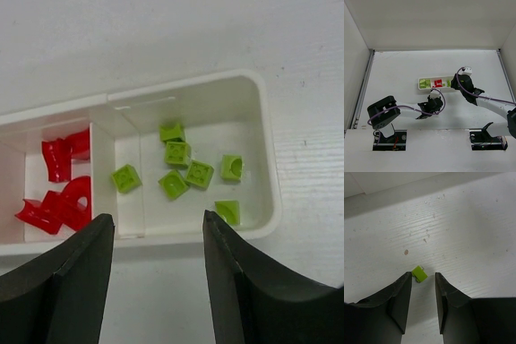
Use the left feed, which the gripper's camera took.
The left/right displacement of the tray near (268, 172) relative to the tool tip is 5.9cm to the right.
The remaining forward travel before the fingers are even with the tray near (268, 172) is 4.4cm.
